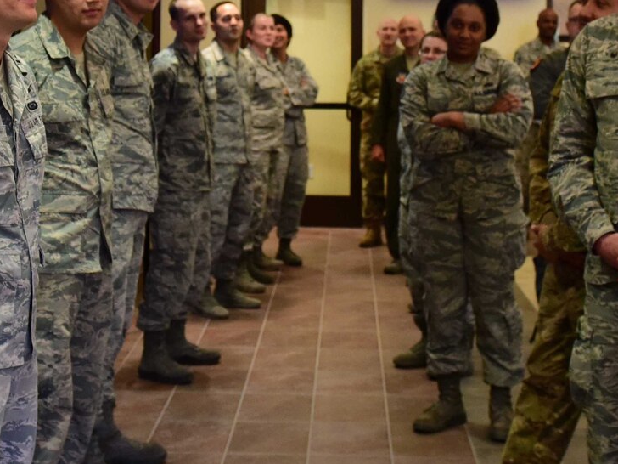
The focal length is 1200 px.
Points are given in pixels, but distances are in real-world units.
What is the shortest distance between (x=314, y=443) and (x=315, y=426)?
0.79ft

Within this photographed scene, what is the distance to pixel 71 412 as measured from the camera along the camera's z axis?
3.40 meters

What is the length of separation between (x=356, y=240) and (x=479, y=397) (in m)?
5.21

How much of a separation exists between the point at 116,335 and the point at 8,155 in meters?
1.33

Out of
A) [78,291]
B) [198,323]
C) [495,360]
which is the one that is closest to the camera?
[78,291]

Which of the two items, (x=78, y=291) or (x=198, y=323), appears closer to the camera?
(x=78, y=291)

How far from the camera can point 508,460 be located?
11.7ft

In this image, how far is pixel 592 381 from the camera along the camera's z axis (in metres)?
2.92

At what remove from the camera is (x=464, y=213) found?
15.9ft

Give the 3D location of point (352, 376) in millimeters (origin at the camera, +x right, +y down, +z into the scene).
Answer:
(213, 699, 5815)

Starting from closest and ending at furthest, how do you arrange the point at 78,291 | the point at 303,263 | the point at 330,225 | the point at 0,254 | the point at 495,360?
the point at 0,254 < the point at 78,291 < the point at 495,360 < the point at 303,263 < the point at 330,225

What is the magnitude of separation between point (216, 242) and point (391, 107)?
168 cm

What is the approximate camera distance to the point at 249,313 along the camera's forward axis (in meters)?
7.35

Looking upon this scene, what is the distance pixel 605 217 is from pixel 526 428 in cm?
86

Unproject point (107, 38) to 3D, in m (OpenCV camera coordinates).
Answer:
(-0.70, -0.68, 4.20)

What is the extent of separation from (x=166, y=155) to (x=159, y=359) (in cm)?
101

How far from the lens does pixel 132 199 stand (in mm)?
4362

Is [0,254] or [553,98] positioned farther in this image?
[553,98]

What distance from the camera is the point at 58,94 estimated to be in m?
3.38

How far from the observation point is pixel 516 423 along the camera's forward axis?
3.51 meters

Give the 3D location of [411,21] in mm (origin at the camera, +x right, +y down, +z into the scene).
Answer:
(757, -1554, 8808)

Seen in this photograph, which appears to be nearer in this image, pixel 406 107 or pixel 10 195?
pixel 10 195

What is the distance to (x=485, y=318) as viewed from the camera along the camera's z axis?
4.85 metres
